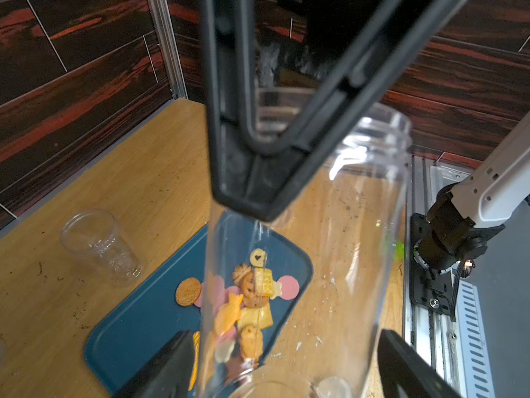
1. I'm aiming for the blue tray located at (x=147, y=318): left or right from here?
left
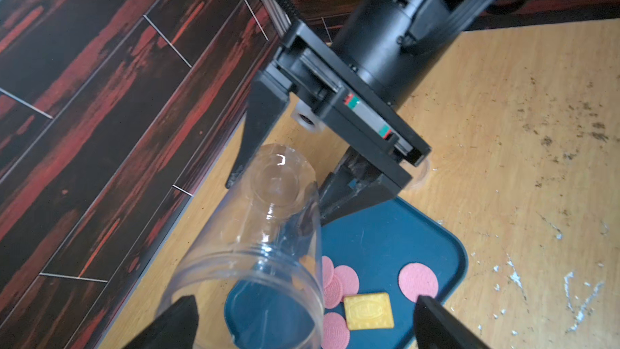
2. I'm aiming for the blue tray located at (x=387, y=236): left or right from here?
right
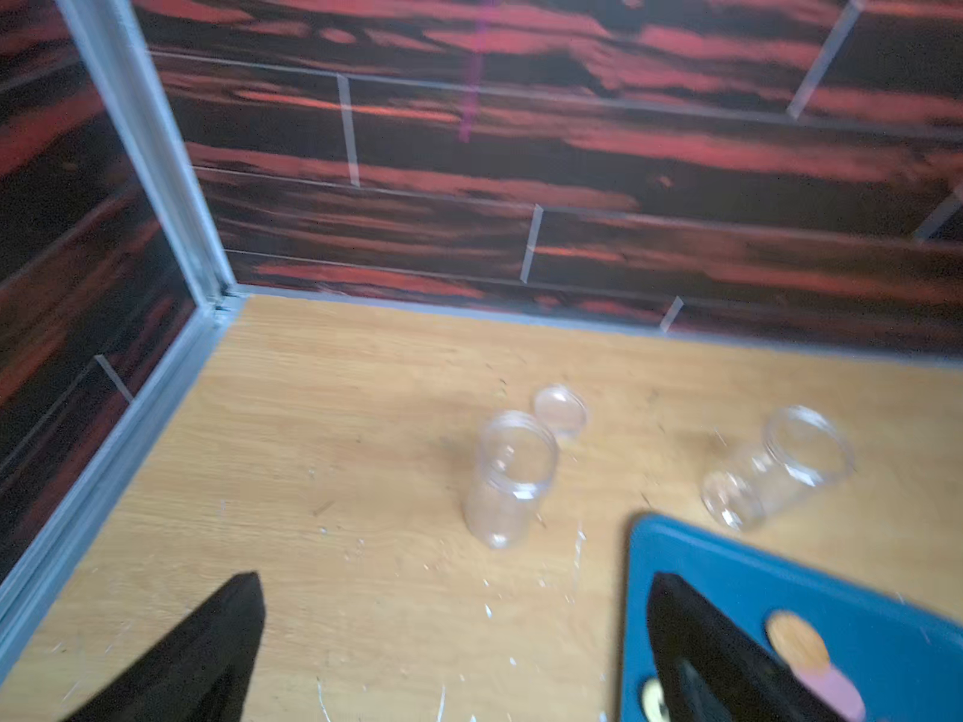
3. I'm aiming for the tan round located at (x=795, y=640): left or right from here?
right
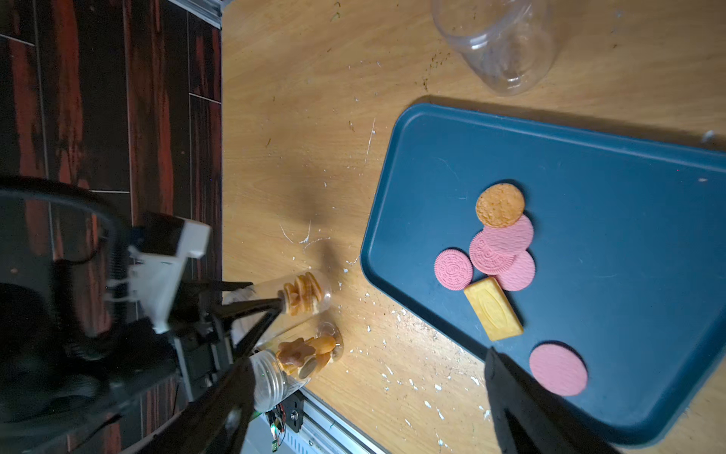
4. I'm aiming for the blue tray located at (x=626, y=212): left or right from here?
right
